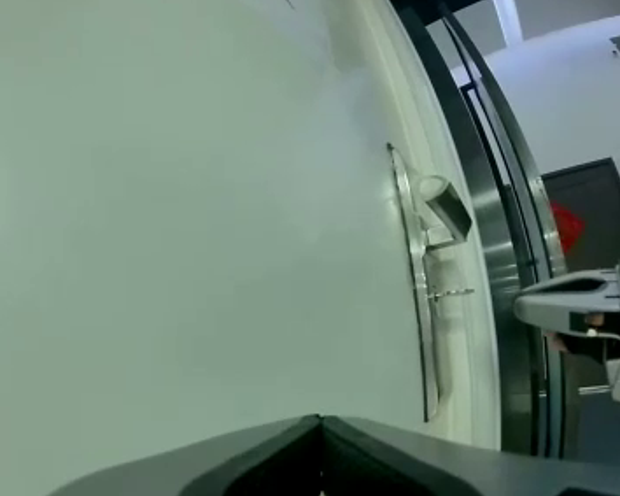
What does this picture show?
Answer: A wide-angle view over a smooth, pale surface with a long, thin metal object and a small whitish item near its right edge, a dark gripper at the bottom, and part of a room with a grey device on the right.
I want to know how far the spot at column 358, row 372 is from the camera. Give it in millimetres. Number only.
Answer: 167
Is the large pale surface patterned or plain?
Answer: Plain, with no pattern
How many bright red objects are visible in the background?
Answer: One
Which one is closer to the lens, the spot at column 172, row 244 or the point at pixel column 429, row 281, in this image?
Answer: spot at column 172, row 244
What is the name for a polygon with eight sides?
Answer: A polygon with eight sides is called an octagon.
